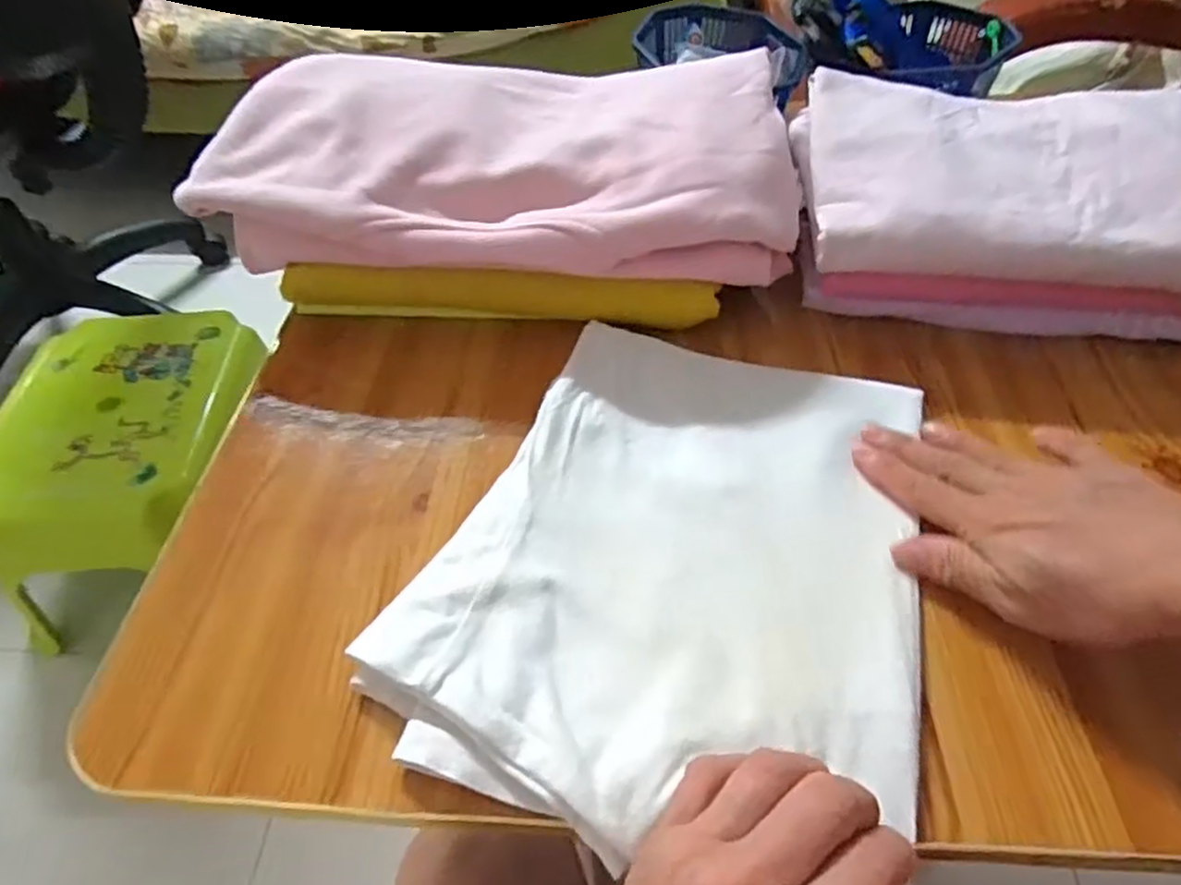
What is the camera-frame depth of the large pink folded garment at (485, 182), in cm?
45.6
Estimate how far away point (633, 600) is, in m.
0.329
